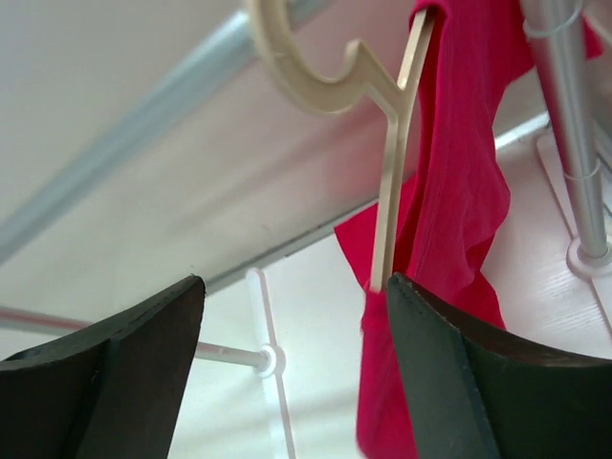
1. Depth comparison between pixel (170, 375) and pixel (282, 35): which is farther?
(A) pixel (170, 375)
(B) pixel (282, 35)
B
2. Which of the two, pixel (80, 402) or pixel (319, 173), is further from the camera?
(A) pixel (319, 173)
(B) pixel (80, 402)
A
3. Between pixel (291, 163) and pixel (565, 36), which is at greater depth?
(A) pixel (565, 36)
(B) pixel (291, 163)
B
